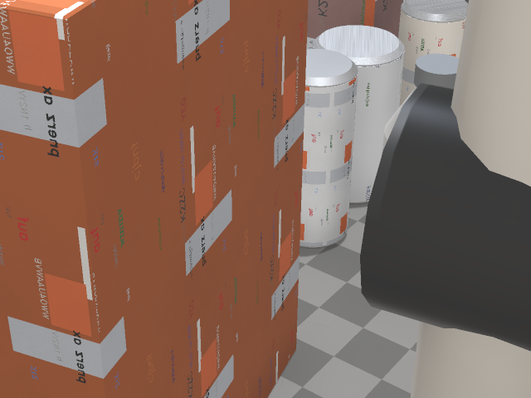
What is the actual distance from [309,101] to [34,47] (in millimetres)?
351

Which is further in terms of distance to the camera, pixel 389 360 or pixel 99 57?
pixel 389 360

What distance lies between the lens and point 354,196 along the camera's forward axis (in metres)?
0.745

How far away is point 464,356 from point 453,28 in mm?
390

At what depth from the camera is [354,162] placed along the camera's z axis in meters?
0.729

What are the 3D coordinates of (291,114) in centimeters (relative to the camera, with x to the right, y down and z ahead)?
(1.3, -4.3, 50.5)

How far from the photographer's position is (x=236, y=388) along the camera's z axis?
1.697 ft

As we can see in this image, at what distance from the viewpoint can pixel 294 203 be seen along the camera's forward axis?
544 millimetres

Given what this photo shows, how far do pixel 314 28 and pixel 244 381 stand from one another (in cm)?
35.1

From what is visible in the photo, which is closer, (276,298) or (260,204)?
(260,204)

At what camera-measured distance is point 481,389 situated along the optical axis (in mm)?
393

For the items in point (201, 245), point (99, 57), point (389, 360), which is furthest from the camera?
point (389, 360)

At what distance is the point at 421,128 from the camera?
1.207 feet

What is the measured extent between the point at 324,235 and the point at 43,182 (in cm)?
38.6

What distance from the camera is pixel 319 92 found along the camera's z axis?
2.078 feet

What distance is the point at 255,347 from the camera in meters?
0.534

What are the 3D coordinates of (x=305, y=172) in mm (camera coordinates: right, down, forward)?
(27, -18, 666)

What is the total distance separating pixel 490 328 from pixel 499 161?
0.064m

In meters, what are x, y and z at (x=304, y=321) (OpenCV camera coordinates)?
(0.025, 0.079, 0.636)

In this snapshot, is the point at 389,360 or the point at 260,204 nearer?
the point at 260,204

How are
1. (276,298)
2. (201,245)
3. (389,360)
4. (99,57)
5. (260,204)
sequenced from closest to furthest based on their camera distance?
(99,57)
(201,245)
(260,204)
(276,298)
(389,360)

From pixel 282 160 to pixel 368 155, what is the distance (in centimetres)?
23.0

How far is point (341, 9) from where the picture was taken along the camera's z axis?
0.765 meters
